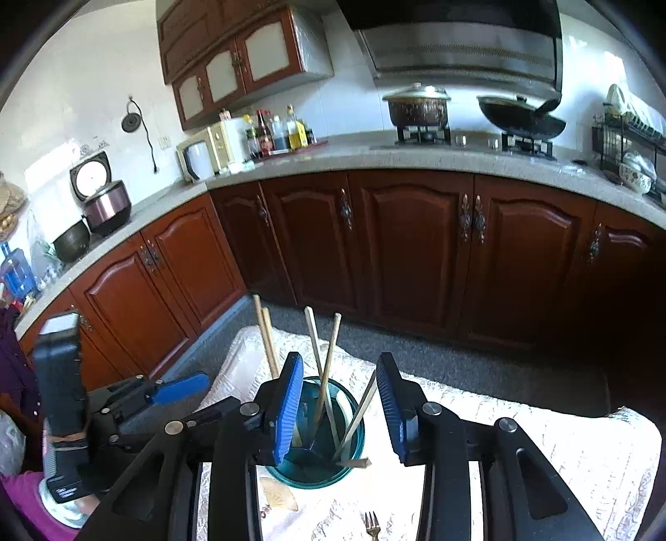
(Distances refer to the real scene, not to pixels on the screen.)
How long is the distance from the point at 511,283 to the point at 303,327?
97.2 cm

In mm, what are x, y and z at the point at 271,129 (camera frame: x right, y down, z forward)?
(-323, -841, 1069)

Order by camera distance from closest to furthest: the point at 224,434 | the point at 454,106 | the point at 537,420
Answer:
the point at 224,434, the point at 537,420, the point at 454,106

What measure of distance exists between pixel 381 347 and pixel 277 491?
88.8 cm

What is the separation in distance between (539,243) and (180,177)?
195.0cm

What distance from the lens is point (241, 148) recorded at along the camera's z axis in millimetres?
1177

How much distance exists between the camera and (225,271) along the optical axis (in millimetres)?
1332

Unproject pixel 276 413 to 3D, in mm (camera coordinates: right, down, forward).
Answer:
(-19, 38, 76)

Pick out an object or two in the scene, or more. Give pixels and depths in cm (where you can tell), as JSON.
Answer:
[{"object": "cup", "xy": [321, 475], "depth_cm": 21.6}, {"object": "fork", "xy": [371, 527]}]

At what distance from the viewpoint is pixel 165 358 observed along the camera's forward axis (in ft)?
3.525

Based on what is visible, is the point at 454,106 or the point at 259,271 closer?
the point at 454,106

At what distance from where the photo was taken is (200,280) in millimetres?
1201

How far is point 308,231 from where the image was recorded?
3.236 ft

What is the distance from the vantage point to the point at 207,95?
1023 millimetres

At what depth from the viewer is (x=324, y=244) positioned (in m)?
0.992

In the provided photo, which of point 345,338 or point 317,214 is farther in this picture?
point 345,338

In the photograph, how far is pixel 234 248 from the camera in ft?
4.266

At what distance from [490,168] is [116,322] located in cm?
146.5
